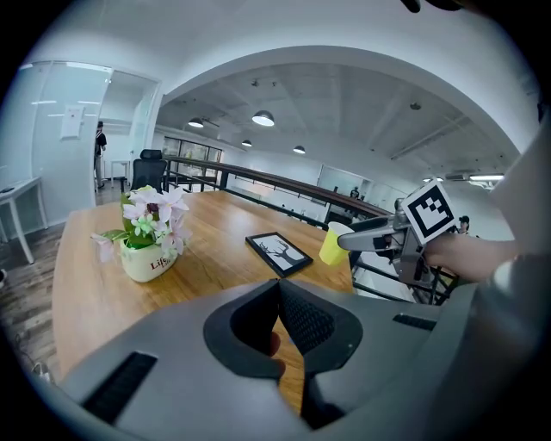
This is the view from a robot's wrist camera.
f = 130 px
How far apart are pixel (x=360, y=183) and the yellow cup near (x=333, y=245) in real space, point to point?
1. 870.4 centimeters
2. 577.7 centimeters
3. 1311.4 centimeters
4. 1975.8 centimeters
2.
Let me know the depth of pixel (x=360, y=183).
1. 470.9 centimeters
2. 989.7 centimeters
3. 106.6 centimeters
4. 224.1 centimeters
1.
How far are pixel (x=231, y=307) and pixel (x=391, y=240) from each other?
1. 22.1 centimeters
2. 12.0 centimeters
1.
Tell me how far into the scene the yellow cup near (x=333, y=245) sits, measured from the camera.
1. 12.1 centimeters
2. 6.2 centimeters
3. 23.6 centimeters
4. 3.2 centimeters
3.
In terms of distance to the camera, which is greater: pixel (x=210, y=163) or pixel (x=238, y=116)?
1. pixel (x=238, y=116)
2. pixel (x=210, y=163)
1.
